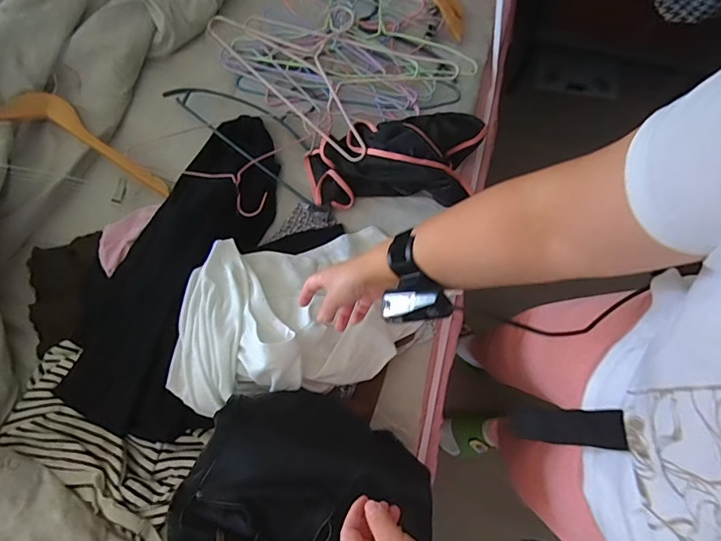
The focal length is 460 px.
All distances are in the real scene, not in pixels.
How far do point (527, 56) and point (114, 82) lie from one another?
120.7 cm

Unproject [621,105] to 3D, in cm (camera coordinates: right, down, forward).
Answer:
(80.4, -50.9, 142.3)

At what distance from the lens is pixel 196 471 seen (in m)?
0.614

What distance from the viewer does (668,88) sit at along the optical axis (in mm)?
1301

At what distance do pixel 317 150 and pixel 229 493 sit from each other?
57.9 cm

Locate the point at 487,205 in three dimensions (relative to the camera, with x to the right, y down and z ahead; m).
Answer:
(0.108, -0.055, 0.393)

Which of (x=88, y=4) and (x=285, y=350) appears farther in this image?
(x=88, y=4)

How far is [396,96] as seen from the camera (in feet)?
2.859

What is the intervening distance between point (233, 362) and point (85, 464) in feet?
0.898

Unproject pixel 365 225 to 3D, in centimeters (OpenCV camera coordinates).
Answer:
(0.9, -8.1, 83.4)

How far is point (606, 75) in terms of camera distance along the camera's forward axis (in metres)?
1.537

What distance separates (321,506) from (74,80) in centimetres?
87.5

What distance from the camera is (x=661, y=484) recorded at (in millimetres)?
294

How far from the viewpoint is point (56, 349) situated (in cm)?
75.9

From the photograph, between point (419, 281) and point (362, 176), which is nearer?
point (419, 281)

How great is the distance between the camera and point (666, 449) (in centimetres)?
27.9

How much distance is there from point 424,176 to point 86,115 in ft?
2.116

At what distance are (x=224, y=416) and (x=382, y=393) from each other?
0.848 feet

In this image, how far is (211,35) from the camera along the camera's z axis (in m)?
0.911

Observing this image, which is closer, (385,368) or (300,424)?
(300,424)

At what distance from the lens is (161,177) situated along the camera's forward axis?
2.807 feet

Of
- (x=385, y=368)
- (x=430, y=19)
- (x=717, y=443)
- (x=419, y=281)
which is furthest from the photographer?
(x=430, y=19)

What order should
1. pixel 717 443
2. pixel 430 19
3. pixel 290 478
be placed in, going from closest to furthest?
pixel 717 443, pixel 290 478, pixel 430 19
